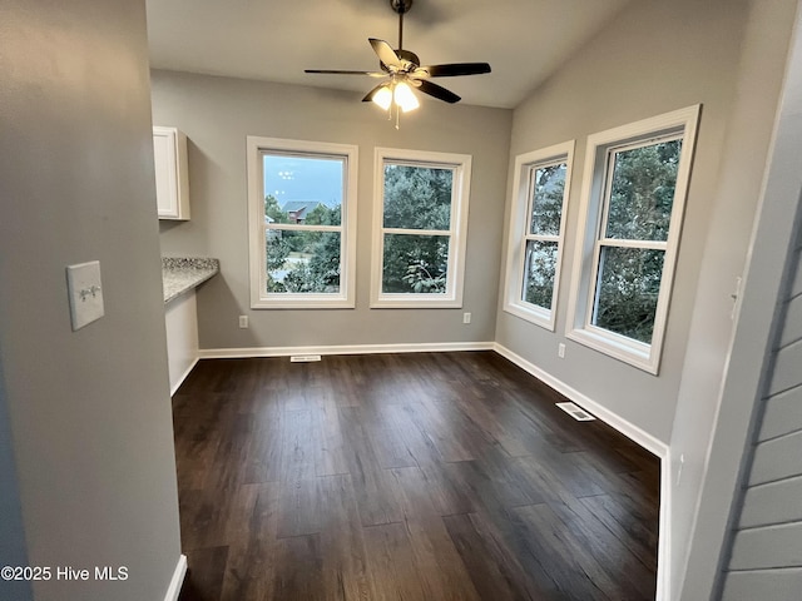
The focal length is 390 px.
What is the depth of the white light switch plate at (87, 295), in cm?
81.9
